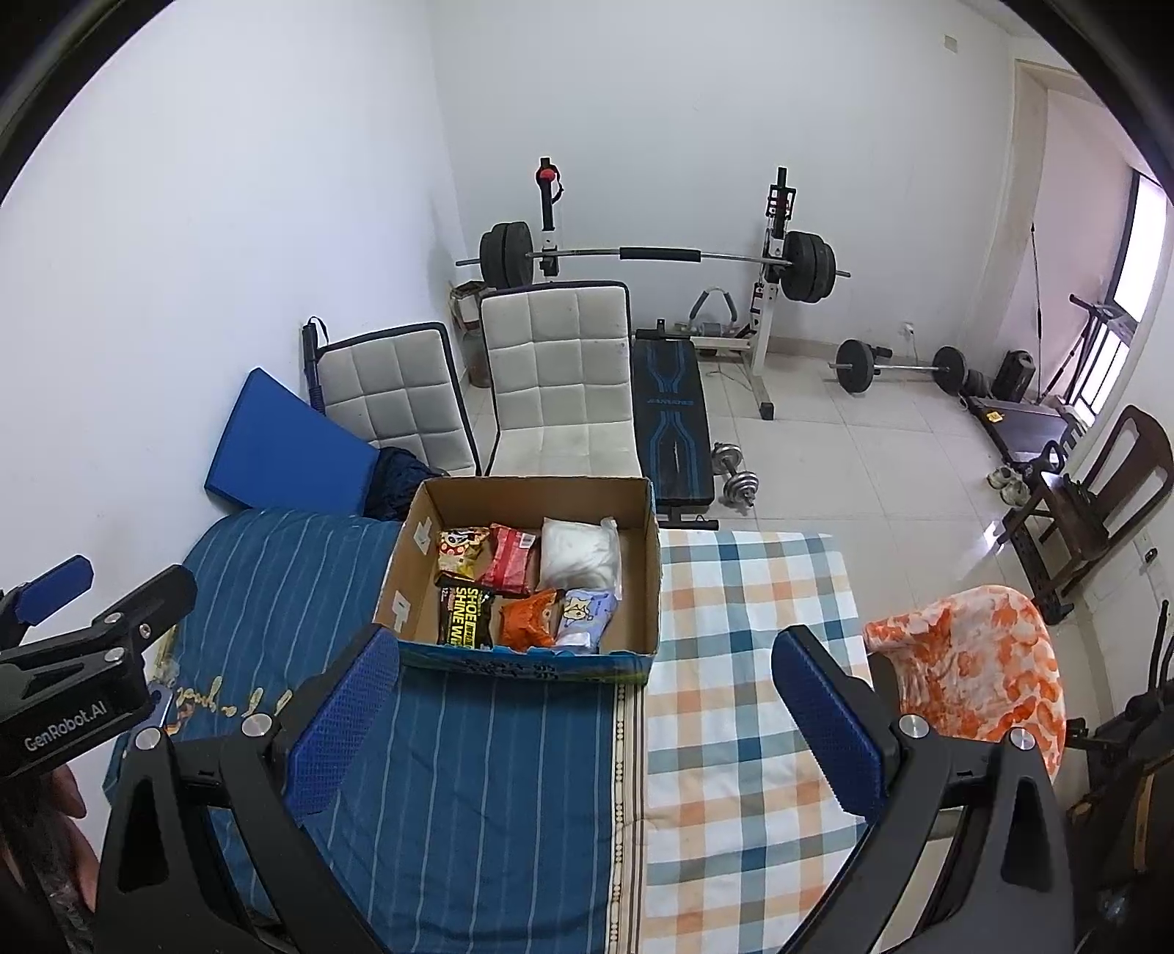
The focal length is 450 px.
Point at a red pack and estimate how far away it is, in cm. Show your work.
Location: (511, 544)
Edges: (501, 591), (516, 530)
Apparent span = sqrt((516 - 501)**2 + (591 - 530)**2) = 63 px
True span ~ 9.2 cm
Depth = focal length * true span / apparent span = 450 * 9.2 / 63 = 65.7 cm
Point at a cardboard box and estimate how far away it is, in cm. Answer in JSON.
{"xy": [446, 501], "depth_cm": 66.5}
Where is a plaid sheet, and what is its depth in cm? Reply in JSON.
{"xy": [748, 833], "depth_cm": 39.1}
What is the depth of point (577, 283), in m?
1.09
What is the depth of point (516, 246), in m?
1.61
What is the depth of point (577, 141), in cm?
153.6
